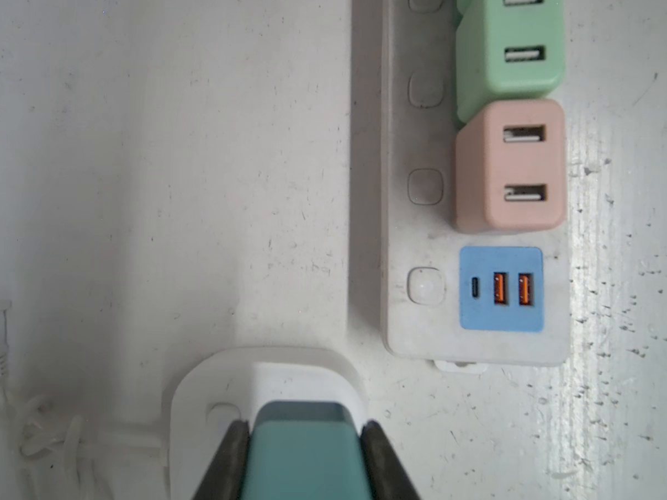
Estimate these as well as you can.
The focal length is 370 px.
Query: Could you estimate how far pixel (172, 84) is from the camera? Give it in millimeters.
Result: 212 millimeters
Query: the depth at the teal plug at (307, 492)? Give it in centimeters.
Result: 7.1 centimeters
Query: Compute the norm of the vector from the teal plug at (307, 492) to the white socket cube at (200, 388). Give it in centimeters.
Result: 12.8 centimeters
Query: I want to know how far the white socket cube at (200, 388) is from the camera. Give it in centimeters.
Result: 18.2 centimeters
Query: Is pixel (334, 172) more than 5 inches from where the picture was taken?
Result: yep
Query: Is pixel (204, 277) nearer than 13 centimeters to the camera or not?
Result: nope
